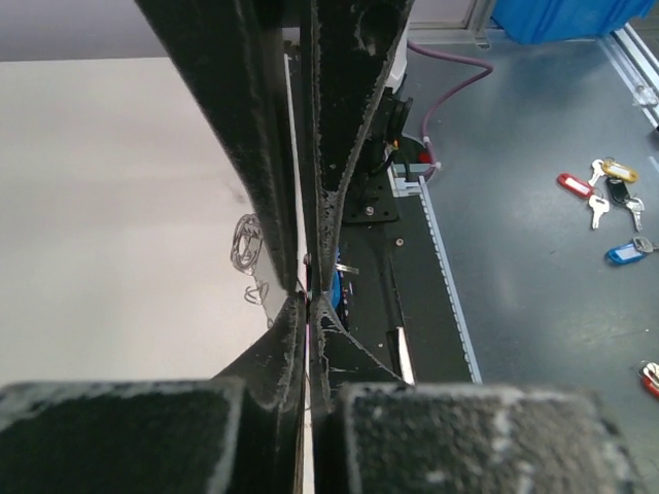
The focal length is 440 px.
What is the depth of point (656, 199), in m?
0.581
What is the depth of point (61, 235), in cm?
52.6
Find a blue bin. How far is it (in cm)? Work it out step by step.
Location: (536, 21)
Edges: (496, 22), (627, 22)
Apparent span = 627 - 496 = 131 px
Actual span ≈ 22.6 cm
Depth = focal length * actual span / apparent span = 440 * 22.6 / 131 = 75.9 cm
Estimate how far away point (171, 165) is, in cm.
58.9
